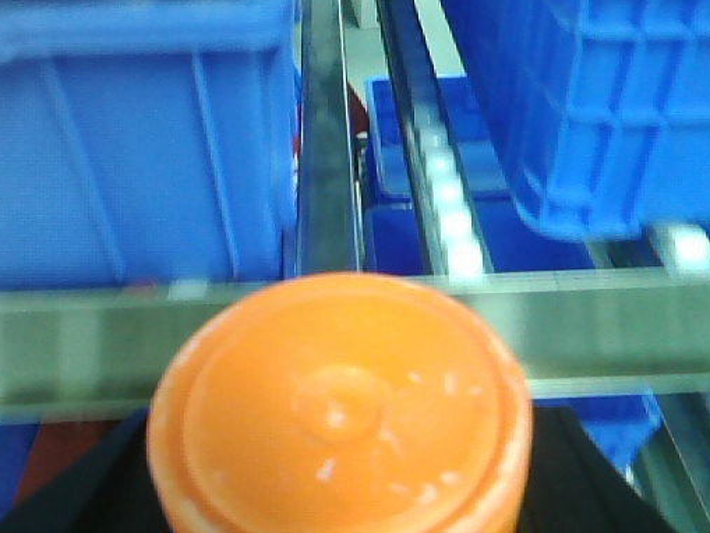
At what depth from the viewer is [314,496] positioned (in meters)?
0.08

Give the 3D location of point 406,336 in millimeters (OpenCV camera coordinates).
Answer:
(7, 10, 94)

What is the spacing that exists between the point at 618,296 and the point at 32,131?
1.057 feet

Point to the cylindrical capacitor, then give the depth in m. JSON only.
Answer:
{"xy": [341, 434], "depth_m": 0.082}

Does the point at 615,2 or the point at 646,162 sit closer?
the point at 615,2

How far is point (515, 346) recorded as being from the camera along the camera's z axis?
15.47 inches

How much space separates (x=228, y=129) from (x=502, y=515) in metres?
0.28

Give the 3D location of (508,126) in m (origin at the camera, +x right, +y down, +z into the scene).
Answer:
(0.106, -0.097, 0.476)

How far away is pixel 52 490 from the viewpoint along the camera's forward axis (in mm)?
86

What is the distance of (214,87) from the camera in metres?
0.32

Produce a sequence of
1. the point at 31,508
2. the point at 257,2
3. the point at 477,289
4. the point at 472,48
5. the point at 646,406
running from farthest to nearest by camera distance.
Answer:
the point at 646,406 > the point at 472,48 > the point at 477,289 > the point at 257,2 > the point at 31,508

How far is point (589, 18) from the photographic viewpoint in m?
0.34

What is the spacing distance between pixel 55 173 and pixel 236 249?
102 mm

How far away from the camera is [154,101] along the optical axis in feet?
1.05

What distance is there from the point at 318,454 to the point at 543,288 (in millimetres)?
332

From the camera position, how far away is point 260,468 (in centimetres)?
8.1

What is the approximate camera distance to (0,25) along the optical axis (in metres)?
0.28

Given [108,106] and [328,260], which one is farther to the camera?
[328,260]
